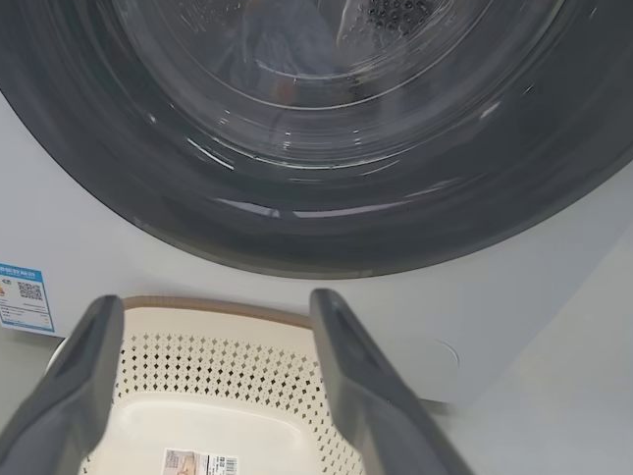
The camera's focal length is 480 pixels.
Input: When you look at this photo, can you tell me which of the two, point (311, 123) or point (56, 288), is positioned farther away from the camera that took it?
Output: Looks like point (56, 288).
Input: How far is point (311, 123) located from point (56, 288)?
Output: It's about 11.9 inches.
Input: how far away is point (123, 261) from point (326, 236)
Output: My estimate is 8.0 inches.
